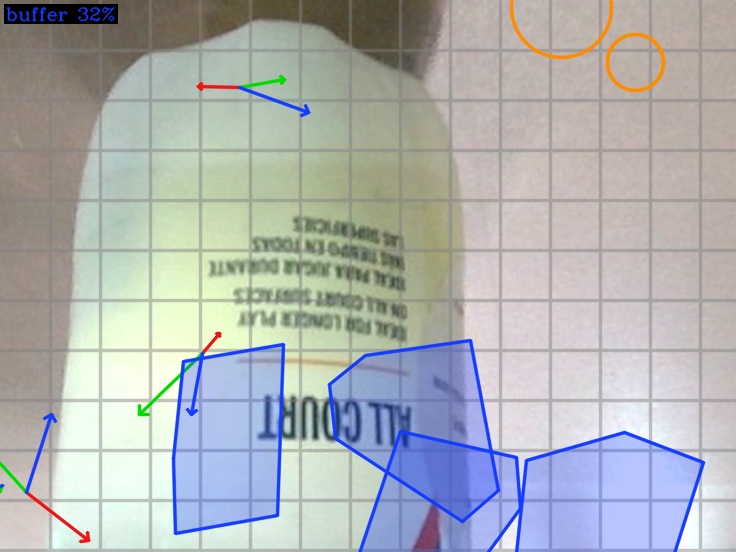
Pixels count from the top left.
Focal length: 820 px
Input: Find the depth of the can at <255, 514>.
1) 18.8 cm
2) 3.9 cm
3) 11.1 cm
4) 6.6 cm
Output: 3
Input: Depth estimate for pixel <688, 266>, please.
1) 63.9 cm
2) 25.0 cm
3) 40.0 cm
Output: 2
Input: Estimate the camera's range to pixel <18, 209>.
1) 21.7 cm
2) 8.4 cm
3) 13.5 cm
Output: 1
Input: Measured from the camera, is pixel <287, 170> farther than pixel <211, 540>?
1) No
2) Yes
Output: 2
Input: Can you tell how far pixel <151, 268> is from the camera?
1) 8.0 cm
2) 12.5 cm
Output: 2
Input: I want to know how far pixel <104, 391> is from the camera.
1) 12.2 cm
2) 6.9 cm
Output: 1
